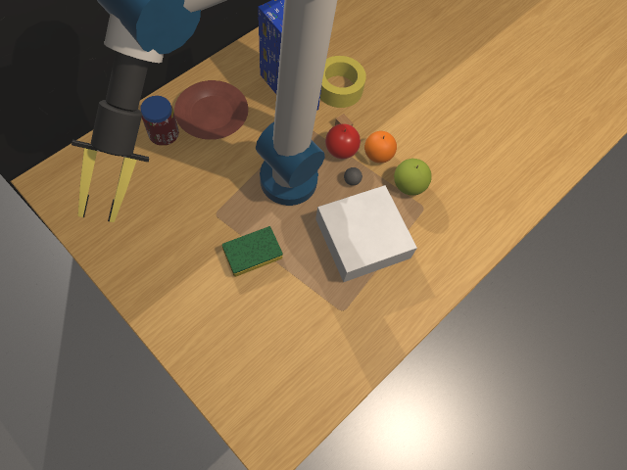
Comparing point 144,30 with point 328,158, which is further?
point 328,158

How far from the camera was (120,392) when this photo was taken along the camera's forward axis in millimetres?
1666

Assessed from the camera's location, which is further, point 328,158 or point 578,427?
point 578,427

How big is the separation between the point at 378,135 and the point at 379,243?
9.93 inches

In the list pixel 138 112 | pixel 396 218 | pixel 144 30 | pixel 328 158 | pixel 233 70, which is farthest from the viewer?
pixel 233 70

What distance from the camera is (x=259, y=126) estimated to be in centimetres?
123.1

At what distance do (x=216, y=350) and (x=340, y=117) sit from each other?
0.580 meters

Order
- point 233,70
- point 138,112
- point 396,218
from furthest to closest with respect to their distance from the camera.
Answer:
point 233,70 → point 396,218 → point 138,112

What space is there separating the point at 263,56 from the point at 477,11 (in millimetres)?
620

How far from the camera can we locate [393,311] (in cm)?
106.9

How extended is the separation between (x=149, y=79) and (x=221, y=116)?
360 mm

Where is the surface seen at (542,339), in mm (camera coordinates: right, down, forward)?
(776, 354, 1831)

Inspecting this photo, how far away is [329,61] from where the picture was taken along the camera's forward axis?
1.264 meters

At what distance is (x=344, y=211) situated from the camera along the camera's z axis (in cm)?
109.0

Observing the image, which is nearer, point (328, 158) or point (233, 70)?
point (328, 158)

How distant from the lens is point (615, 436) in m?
1.713

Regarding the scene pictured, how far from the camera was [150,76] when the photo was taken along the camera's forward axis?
1.455 m

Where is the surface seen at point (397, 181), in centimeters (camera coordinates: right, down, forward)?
(17.8, -11.3, 114.5)

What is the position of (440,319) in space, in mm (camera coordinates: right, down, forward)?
(251, 168, 1068)

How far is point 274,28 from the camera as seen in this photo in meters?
1.096

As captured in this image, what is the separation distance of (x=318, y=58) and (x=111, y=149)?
330mm

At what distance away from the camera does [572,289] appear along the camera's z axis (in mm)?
1916

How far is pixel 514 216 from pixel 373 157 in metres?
0.335
